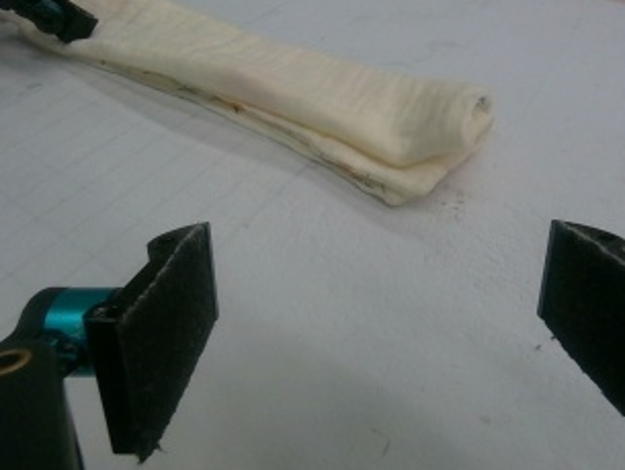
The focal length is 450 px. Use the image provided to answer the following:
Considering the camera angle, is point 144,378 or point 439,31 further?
point 439,31

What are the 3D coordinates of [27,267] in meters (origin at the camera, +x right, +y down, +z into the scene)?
(-0.113, 0.013, 0.181)

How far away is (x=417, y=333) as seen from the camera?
155mm

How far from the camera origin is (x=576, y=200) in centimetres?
19.7

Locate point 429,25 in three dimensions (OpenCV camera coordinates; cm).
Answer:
(8.6, -15.4, 32.1)

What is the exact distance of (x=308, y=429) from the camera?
13.5cm

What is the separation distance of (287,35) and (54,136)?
0.166m

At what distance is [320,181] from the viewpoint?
20.9 cm

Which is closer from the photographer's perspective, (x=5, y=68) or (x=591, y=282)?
(x=591, y=282)

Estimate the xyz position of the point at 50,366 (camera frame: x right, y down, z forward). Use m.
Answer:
(-0.034, 0.017, 0.059)

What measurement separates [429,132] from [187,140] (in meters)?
0.124

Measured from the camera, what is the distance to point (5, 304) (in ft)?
0.555

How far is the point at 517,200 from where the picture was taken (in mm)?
197

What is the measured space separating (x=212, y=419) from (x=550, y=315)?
101 millimetres

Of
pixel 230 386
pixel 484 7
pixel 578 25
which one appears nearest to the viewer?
pixel 230 386

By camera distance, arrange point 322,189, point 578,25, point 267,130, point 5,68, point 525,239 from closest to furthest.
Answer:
1. point 525,239
2. point 322,189
3. point 267,130
4. point 5,68
5. point 578,25

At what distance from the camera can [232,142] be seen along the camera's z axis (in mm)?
232

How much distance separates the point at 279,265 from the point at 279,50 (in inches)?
5.78

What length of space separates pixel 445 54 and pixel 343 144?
0.136 m

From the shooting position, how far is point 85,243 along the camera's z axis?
0.188 metres

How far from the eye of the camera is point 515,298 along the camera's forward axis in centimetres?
16.3

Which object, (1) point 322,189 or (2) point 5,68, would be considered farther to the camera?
(2) point 5,68

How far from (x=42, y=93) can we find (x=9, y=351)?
261 mm
